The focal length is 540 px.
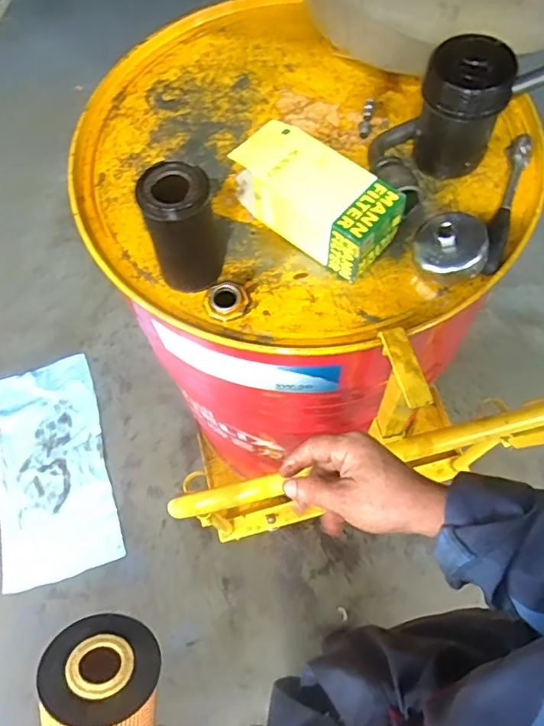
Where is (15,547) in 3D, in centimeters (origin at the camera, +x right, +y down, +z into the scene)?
(-66.1, 47.6, 140.1)

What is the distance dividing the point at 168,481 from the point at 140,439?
14.6 cm

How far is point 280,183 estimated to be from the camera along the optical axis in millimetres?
566

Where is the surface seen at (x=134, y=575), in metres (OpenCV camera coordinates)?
(-0.340, 0.522, 1.337)

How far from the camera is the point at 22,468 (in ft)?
4.854

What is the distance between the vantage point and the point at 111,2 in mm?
2242

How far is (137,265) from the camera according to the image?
24.41 inches

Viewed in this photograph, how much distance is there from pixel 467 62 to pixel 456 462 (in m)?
0.949

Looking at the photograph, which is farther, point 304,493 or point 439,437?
point 439,437

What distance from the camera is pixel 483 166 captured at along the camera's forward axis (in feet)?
2.155

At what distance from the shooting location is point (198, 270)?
595 millimetres

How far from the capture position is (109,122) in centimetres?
70.7

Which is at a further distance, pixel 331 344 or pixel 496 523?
pixel 331 344

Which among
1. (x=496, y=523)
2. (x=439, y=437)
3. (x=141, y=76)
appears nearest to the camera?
(x=496, y=523)

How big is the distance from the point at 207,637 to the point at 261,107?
114.8 centimetres

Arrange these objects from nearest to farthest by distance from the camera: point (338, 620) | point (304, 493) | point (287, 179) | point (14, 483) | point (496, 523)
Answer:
point (496, 523) < point (304, 493) < point (287, 179) < point (338, 620) < point (14, 483)

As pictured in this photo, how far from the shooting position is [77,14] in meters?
2.238

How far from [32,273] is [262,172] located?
4.693 feet

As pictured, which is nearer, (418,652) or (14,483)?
(418,652)

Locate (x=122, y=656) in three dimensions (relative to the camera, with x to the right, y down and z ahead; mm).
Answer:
(-93, 182, 337)

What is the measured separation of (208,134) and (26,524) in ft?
3.798

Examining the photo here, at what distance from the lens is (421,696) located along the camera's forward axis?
373 mm
